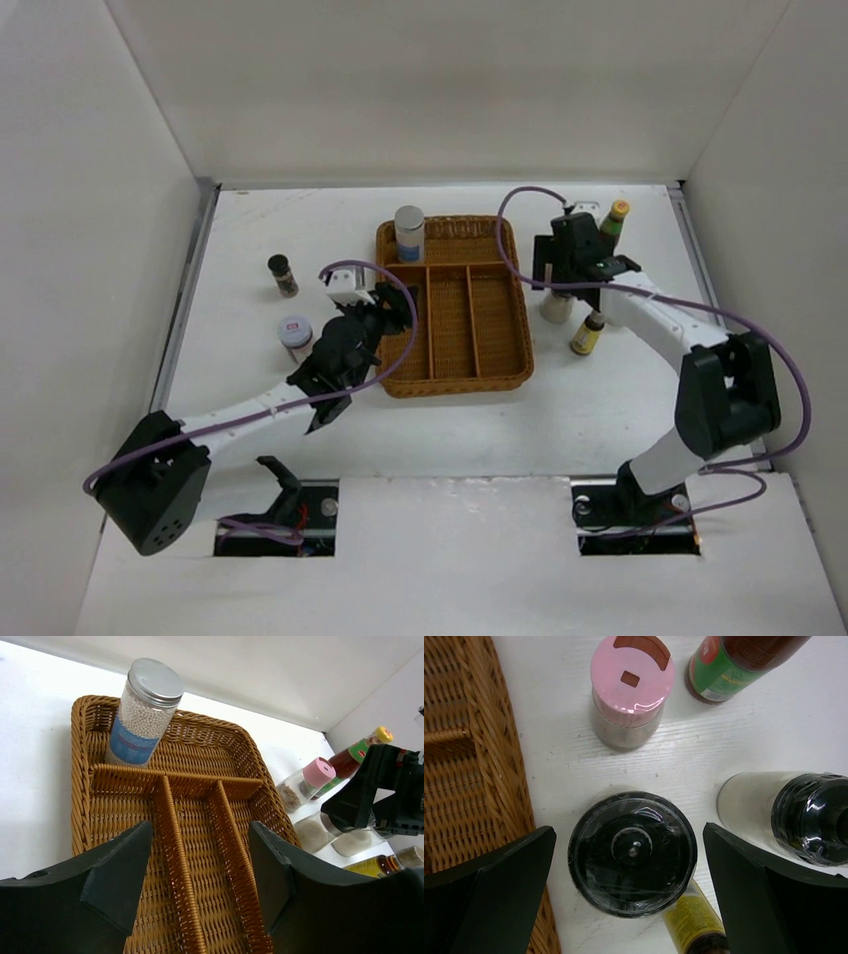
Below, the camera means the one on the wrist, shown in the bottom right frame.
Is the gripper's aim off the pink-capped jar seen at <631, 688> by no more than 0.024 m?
no
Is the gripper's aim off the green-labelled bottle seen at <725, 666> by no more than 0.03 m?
no
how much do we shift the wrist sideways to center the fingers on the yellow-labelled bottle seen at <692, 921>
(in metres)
0.043 m to the right
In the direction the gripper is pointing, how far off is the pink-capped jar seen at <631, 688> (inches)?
2.2 in
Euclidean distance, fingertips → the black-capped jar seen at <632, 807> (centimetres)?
3.1 cm
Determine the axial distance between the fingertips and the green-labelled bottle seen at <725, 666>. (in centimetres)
10.4 cm
